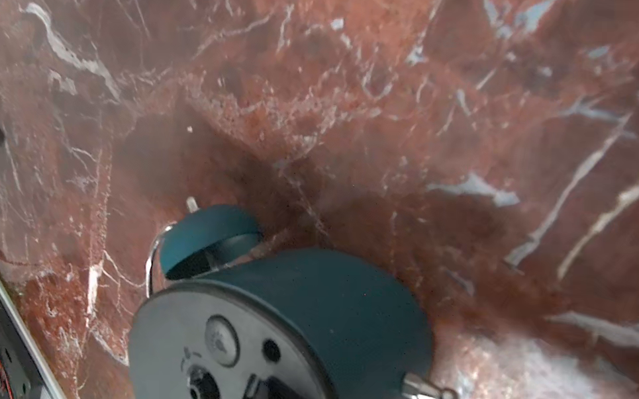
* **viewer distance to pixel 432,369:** 138 millimeters
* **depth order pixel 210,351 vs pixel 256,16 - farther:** pixel 256,16
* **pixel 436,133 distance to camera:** 130 millimeters
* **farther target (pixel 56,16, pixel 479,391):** pixel 56,16
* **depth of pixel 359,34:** 139 millimeters
